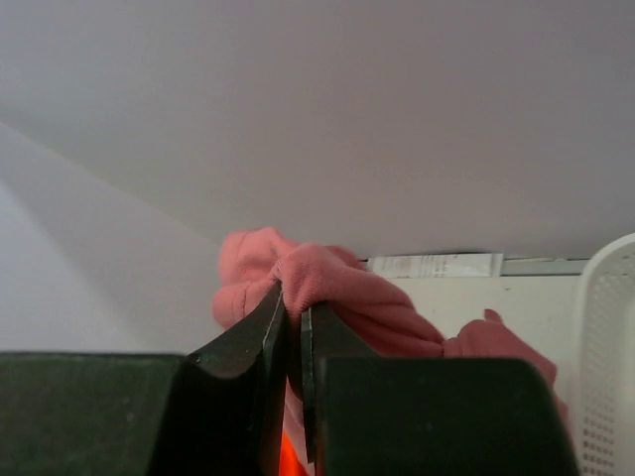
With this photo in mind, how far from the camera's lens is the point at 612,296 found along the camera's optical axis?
19.82 inches

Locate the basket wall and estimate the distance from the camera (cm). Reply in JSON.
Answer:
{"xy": [605, 347], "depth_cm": 47.9}

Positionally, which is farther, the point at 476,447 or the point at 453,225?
the point at 453,225

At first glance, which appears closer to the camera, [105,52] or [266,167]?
[105,52]

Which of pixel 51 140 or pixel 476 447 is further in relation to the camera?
pixel 51 140

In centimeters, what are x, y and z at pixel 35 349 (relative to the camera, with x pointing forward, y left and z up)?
(89.2, 65.7, -24.5)

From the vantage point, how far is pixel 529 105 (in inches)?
15.19

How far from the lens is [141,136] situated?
74.8 centimetres

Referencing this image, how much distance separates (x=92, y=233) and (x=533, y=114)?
98.7cm

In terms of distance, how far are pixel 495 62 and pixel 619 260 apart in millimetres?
335

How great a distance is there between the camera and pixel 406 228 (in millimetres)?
720

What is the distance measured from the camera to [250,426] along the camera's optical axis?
0.072 meters

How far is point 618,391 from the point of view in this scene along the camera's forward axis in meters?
0.447

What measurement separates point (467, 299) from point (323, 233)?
0.344 metres

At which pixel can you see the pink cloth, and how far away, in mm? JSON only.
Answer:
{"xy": [327, 283], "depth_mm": 122}

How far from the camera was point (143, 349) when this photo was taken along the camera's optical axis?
103.2 centimetres

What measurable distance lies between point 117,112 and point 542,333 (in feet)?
2.574

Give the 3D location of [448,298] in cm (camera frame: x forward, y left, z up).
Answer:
(69.0, -23.3, -9.8)

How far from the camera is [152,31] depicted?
0.477 metres
